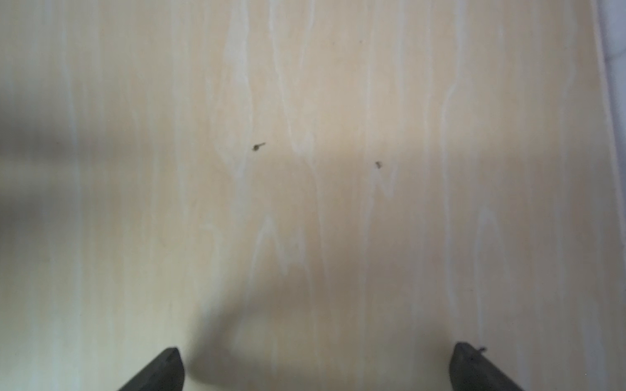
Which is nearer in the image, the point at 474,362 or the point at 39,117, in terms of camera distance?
the point at 474,362

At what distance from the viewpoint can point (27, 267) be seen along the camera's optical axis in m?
0.110

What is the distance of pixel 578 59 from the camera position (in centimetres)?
10.9

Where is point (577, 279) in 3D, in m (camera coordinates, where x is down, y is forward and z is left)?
(0.029, 0.102, -0.097)

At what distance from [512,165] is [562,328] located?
0.192 feet

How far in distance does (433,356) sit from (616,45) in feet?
0.429

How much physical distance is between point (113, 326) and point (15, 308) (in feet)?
0.128

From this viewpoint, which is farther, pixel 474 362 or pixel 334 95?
pixel 334 95

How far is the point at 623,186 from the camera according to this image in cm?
10.3

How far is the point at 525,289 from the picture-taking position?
0.103 metres

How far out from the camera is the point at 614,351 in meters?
0.099

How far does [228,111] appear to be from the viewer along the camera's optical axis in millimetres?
113

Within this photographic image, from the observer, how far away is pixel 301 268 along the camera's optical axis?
10.8 centimetres

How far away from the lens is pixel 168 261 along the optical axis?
0.110 metres

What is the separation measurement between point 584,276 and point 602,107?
0.198 ft

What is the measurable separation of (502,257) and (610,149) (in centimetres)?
5.6

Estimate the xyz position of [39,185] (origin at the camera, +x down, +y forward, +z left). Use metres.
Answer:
(-0.004, 0.113, 0.111)

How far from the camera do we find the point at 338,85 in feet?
0.369

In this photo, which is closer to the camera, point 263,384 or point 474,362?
point 474,362

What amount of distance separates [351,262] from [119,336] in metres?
0.095

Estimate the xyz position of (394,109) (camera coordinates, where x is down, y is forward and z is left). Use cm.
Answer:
(-3.1, 11.0, -3.2)
